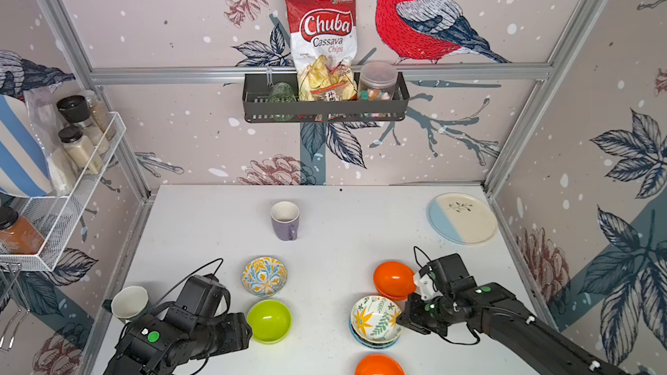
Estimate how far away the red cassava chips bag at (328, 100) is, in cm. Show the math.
Edge pixels: (300, 101), (356, 100)
Physical span: about 14.2 cm
Span in the image = sqrt((356 - 300)^2 + (101 - 100)^2) = 56 px
Focal length: about 360 px
Depth = focal length * physical span / span in the image = 360 * 14.2 / 56 = 91.3 cm
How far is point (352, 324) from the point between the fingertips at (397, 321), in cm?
10.6
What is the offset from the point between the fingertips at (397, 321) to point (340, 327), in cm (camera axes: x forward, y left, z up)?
7.5, 12.3, -3.8
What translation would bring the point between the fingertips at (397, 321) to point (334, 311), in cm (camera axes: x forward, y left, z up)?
10.2, 13.7, -0.4
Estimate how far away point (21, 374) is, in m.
0.759
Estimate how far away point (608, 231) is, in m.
0.804
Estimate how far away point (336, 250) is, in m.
1.083
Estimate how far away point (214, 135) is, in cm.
113.3
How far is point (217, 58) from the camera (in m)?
0.956
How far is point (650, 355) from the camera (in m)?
0.707
